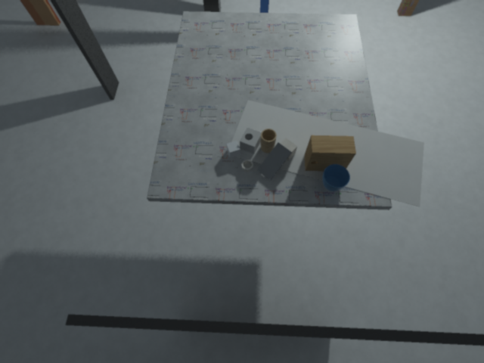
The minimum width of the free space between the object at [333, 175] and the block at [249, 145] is 9.5 in.
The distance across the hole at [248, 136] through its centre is 1.1 in.
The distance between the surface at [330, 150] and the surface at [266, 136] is 9.1 in.
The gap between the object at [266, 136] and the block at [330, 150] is 4.2 in.
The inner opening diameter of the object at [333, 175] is 3.2 in.
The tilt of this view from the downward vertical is 26 deg.
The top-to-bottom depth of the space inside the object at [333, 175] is 2.3 in.
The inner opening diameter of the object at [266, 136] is 1.8 in.
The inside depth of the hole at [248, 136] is 1.4 in.
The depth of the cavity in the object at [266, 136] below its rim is 3.0 in.
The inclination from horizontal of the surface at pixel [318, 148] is 2 deg.
